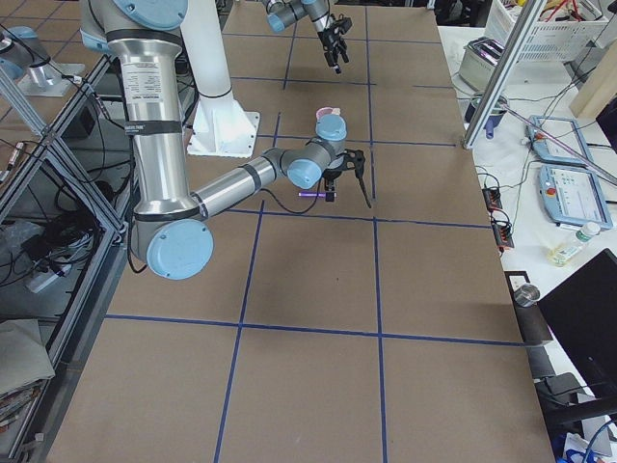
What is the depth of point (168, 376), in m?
0.943
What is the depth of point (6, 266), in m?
1.955
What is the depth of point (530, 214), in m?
1.382
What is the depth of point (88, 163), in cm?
240.9
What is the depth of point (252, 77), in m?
1.722
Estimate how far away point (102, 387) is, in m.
0.930
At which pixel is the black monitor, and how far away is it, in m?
(580, 313), 0.858 m
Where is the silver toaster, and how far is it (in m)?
(481, 56), 1.750 m
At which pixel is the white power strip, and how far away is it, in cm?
(34, 285), 186.8 cm
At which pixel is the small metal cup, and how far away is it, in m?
(526, 295), 1.087 m
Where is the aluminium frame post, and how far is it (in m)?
(527, 22), 1.029 m
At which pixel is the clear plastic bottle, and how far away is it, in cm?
(561, 254), 120.8 cm
